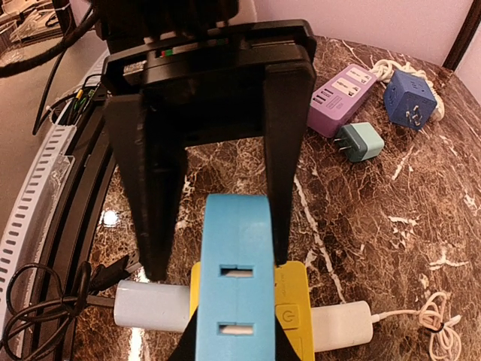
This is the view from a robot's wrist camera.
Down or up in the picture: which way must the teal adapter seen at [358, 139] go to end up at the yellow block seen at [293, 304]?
down
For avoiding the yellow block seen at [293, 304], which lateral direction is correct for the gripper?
left
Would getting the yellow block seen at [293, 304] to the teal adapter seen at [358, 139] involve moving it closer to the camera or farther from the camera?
farther
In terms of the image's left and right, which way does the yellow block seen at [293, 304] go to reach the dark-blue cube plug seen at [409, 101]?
right
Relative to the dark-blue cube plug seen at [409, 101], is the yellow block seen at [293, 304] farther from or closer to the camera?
closer
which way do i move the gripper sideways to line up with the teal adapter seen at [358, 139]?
right
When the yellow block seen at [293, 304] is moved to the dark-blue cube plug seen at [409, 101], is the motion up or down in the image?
up
